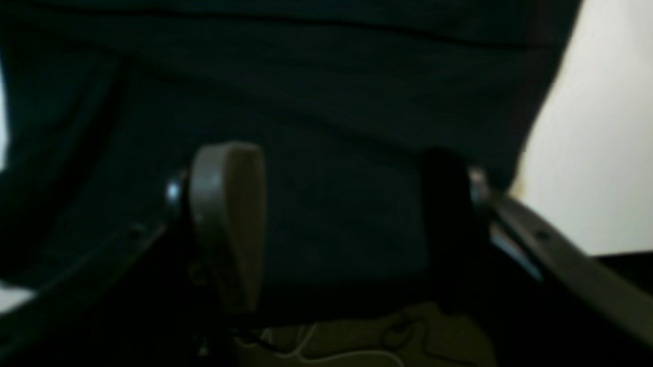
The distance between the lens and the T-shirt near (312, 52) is 18.8 cm.
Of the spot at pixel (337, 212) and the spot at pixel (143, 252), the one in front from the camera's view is the spot at pixel (143, 252).
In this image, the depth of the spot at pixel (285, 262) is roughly 16.7 cm.
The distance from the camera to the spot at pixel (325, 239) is 17.0 cm.
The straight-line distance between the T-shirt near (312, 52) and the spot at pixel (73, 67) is 10.2 cm.
